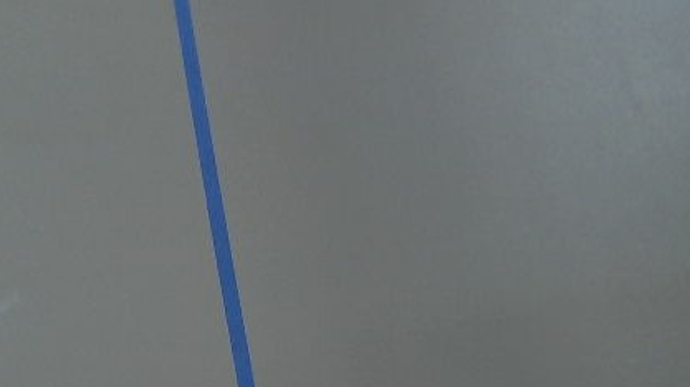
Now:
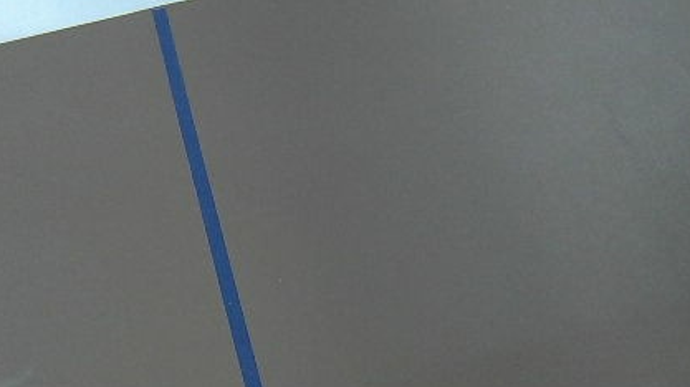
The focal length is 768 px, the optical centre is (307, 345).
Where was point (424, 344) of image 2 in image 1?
[410, 302]
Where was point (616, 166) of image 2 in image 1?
[624, 133]
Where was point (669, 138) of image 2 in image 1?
[682, 107]
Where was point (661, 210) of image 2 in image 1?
[663, 184]
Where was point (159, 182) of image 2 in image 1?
[156, 112]
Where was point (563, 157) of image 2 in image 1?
[571, 119]
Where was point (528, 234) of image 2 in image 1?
[526, 197]
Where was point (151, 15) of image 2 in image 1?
out of view
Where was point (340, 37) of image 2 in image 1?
out of view
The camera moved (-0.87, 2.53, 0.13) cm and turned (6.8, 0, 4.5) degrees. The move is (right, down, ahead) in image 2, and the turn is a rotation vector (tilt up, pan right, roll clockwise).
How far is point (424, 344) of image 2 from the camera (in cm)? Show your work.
Match in image 1: (410, 302)
Lens distortion: small
With the camera's turn undone = (410, 302) rotated by (-6.8, 0, -4.5) degrees = (410, 385)
Shift in y = 385 - 344 = 41 px
Pixels from centre = 385 - 345 = 40 px
Depth = (focal length · move down - pixels from centre · move ahead) / shift = (768 · 2.53 - 40 · 0.13) / 41 = (1943.04 - 5.2) / 41 = 1937.84 / 41 = 47.3 cm
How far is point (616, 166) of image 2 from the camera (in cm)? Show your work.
Match in image 1: (624, 133)
Lens distortion: small
With the camera's turn undone = (624, 133) rotated by (-6.8, 0, -4.5) degrees = (602, 205)
Shift in y = 205 - 166 = 39 px
Pixels from centre = 205 - 345 = -140 px
Depth = (focal length · move down - pixels from centre · move ahead) / shift = (768 · 2.53 - (-140) · 0.13) / 39 = (1943.04 - (-18.2)) / 39 = 1961.24 / 39 = 50.3 cm
